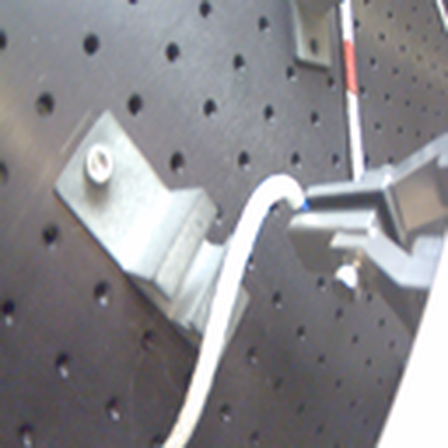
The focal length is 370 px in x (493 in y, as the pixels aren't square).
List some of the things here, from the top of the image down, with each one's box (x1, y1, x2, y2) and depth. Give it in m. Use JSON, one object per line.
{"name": "silver metal bracket", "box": [290, 0, 340, 66], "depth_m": 0.193}
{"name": "silver metal bracket", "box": [56, 112, 228, 343], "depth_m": 0.130}

